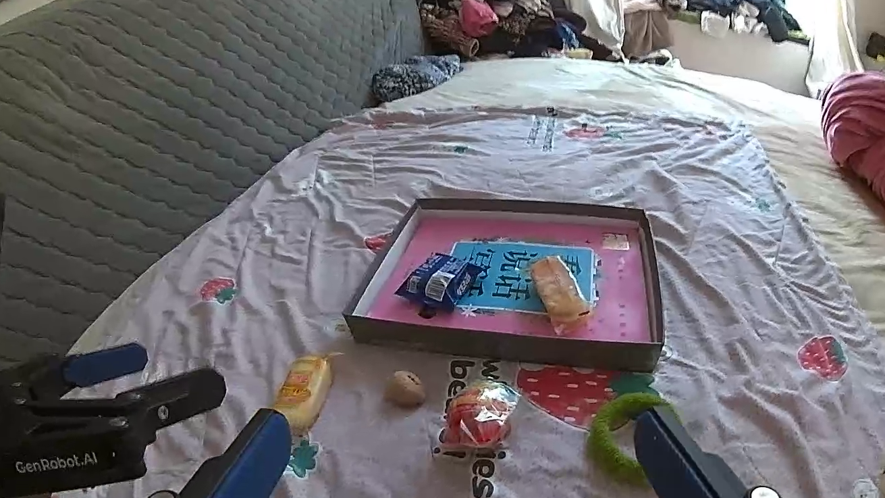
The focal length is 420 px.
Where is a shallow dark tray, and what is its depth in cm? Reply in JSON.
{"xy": [500, 343], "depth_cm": 37.0}
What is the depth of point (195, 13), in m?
0.610
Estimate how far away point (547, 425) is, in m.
0.316
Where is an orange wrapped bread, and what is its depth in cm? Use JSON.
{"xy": [559, 290], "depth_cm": 39.5}
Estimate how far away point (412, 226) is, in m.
0.548
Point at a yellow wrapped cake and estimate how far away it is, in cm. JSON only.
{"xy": [304, 385], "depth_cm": 34.5}
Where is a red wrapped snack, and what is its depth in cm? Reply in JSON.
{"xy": [478, 417], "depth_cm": 27.7}
